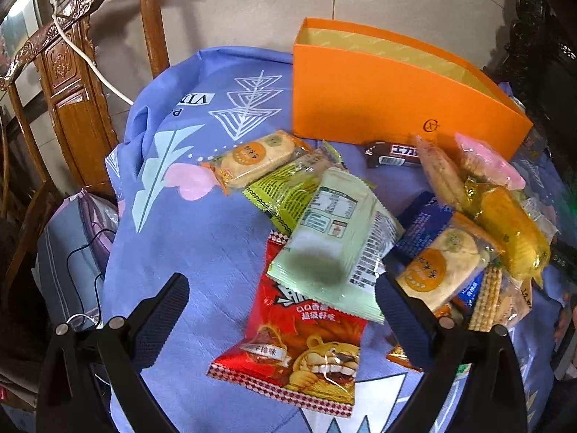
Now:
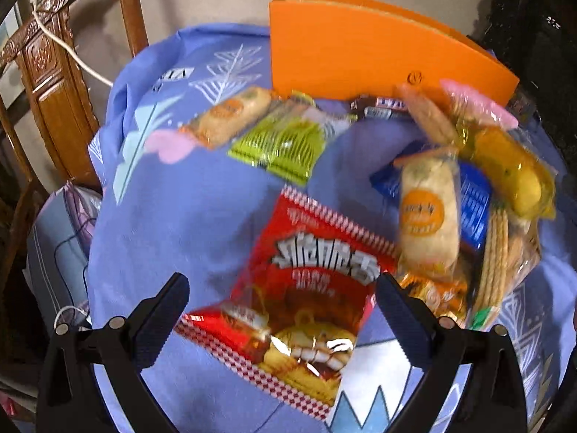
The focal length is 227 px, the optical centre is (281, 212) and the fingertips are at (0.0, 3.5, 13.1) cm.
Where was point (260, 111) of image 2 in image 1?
[282, 160]
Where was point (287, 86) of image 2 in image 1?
[306, 129]
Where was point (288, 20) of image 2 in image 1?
[310, 62]
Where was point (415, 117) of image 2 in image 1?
[426, 171]
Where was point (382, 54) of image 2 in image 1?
[401, 104]
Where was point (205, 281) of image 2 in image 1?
[224, 321]
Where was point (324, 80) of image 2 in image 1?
[342, 125]
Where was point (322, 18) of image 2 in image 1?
[346, 65]
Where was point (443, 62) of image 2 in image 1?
[459, 112]
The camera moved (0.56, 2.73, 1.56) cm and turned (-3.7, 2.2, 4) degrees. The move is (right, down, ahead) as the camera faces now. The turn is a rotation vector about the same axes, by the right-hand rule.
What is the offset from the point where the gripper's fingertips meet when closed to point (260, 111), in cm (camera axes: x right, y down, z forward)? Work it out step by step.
Match in image 1: (282, 160)
Lens distortion: too large to triangulate
Depth ≈ 20.1 cm
Right of the camera ≈ -2.1 cm
Down from the camera ≈ -9.6 cm
From the fingertips = (right, down, depth) - fingertips = (-2.1, -9.6, 20.1) - (0.0, 3.5, 13.1) = (-2.1, -13.1, 7.0) cm
Is that point where the fingertips would close? no
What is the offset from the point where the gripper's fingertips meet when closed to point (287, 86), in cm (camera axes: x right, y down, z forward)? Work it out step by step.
Match in image 1: (306, 129)
Lens distortion: too large to triangulate
Depth ≈ 22.3 cm
Right of the camera ≈ 0.6 cm
Down from the camera ≈ -13.9 cm
From the fingertips = (right, down, depth) - fingertips = (0.6, -13.9, 22.3) - (0.0, 3.5, 13.1) = (0.6, -17.4, 9.2) cm
Is that point where the fingertips would close? no
